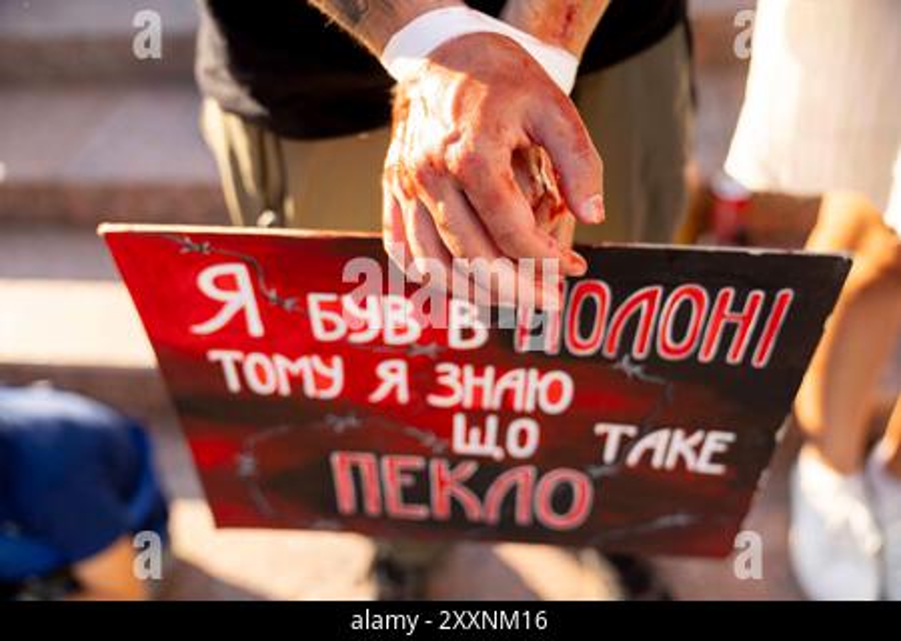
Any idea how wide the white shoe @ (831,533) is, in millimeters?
About 91mm
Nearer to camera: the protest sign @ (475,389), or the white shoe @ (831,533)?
The protest sign
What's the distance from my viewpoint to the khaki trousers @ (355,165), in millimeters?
About 984mm
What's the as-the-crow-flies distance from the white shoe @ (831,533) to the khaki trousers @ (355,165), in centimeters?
About 67cm
